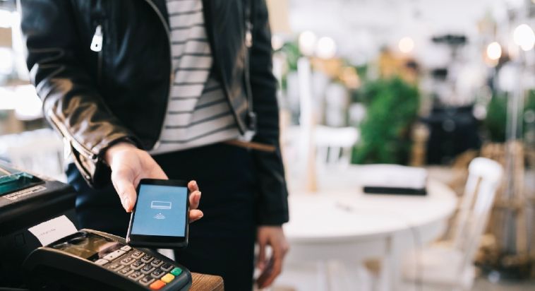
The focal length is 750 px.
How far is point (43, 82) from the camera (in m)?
1.103
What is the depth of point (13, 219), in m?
0.843
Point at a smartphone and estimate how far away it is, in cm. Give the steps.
Position in the image: (160, 215)
Endpoints: (150, 246), (171, 180)
Apparent size = √((171 - 150)² + (246 - 180)²) = 69 px
Actual size ≈ 8.3 cm
Distance = focal length × actual size / apparent size = 750 × 8.3 / 69 = 90.2 cm
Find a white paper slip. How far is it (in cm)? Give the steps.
Position in the image: (53, 229)
Endpoints: (33, 234), (73, 224)
Apparent size = √((73 - 33)² + (234 - 224)²) = 41 px
Actual size ≈ 5.0 cm
Distance = focal length × actual size / apparent size = 750 × 5.0 / 41 = 91.5 cm
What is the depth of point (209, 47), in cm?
124.0
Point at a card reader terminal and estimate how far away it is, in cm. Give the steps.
Position in the image: (102, 265)
Endpoints: (26, 260), (190, 274)
Apparent size = √((190 - 26)² + (274 - 260)²) = 165 px
Actual size ≈ 17.7 cm
Distance = focal length × actual size / apparent size = 750 × 17.7 / 165 = 80.5 cm
